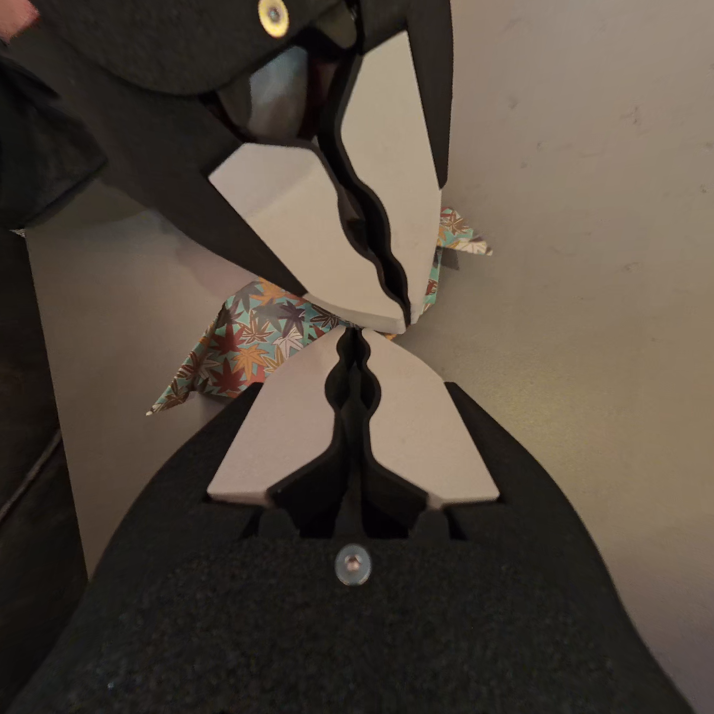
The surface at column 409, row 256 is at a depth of 109 millimetres.
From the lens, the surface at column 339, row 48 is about 72 millimetres away.
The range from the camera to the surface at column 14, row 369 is 168 millimetres.
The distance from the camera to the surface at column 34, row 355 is 175 millimetres.
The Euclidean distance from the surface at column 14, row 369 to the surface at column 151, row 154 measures 186 millimetres.
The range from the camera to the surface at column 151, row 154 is 66 millimetres.
